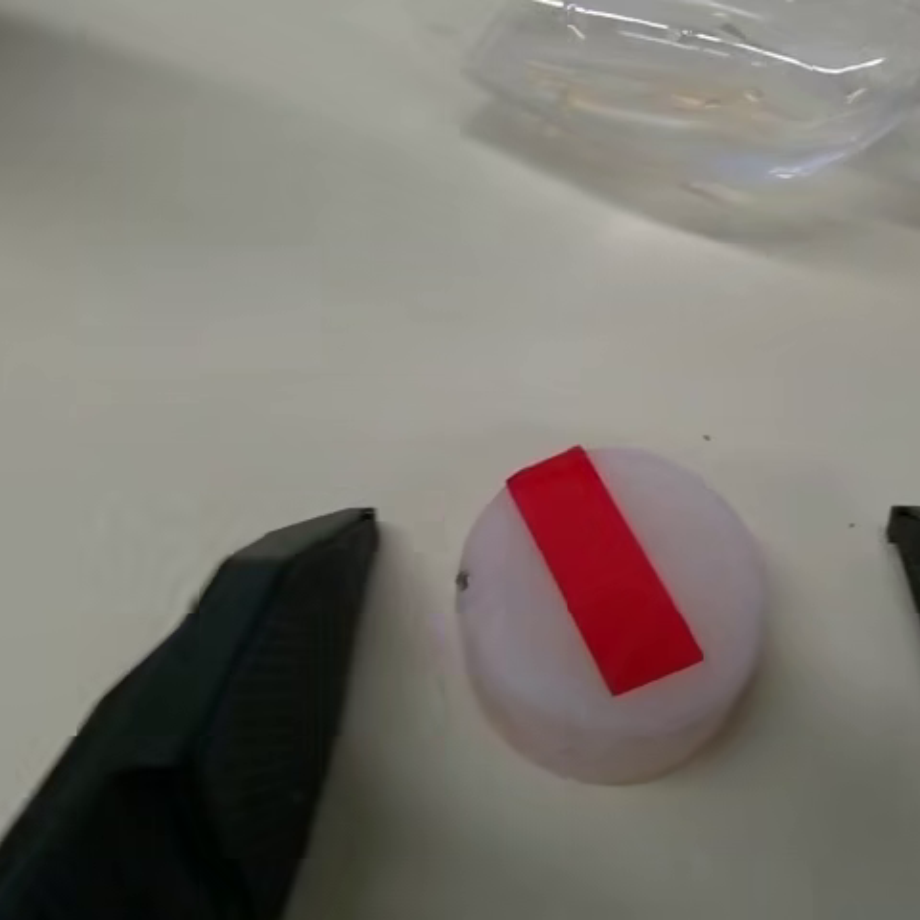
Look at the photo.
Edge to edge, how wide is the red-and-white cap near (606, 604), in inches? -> About 1.4in
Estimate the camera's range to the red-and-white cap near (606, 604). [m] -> About 0.080m
